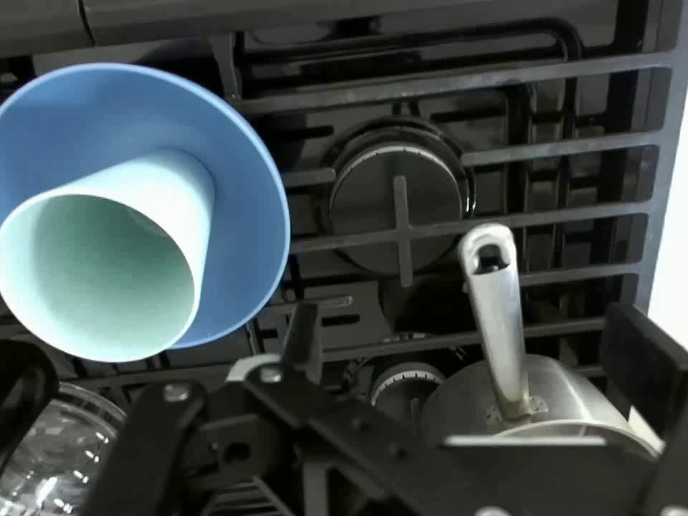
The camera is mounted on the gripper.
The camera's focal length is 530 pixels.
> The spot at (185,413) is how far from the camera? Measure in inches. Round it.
4
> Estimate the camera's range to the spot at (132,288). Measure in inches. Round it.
13
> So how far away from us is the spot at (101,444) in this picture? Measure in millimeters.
520
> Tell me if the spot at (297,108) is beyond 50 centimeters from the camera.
no
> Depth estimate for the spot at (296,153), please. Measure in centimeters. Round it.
40
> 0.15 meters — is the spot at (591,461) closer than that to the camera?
yes
